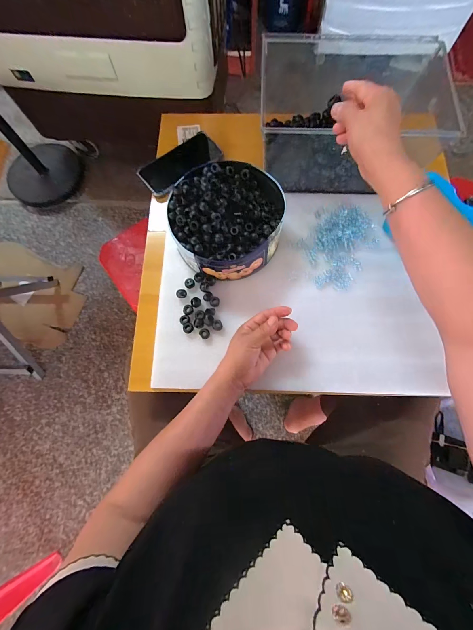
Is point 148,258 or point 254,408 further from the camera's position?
point 254,408

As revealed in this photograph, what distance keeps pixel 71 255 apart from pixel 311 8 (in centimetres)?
146.4

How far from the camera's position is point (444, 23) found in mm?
1199

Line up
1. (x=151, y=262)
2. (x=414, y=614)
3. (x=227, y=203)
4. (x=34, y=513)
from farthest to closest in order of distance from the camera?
1. (x=34, y=513)
2. (x=151, y=262)
3. (x=227, y=203)
4. (x=414, y=614)

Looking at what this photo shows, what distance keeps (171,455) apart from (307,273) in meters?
0.36

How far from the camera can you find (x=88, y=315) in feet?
3.35

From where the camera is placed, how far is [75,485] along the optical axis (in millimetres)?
856

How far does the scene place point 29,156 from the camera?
1084 mm

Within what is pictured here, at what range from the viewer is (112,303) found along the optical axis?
1045 millimetres

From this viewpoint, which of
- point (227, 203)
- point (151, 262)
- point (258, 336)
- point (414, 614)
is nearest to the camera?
point (414, 614)

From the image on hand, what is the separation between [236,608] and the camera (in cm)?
15.8

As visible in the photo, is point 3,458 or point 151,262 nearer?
point 151,262

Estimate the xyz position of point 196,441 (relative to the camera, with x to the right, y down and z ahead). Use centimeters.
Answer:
(-5.3, 17.2, 36.3)

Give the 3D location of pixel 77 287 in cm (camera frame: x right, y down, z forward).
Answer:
(-62.5, -11.0, 106.8)

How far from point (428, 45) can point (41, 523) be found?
95.79 inches

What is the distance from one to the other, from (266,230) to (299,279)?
0.10 metres

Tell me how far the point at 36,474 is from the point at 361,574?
3.498 ft

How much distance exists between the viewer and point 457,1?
111.9cm

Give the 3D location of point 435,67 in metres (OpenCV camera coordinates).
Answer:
(0.960, -1.192, 1.301)

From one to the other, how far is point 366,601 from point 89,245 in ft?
4.15

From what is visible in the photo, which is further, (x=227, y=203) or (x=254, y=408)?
(x=254, y=408)

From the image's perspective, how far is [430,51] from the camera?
1.24 metres

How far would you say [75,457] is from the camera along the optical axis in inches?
34.51
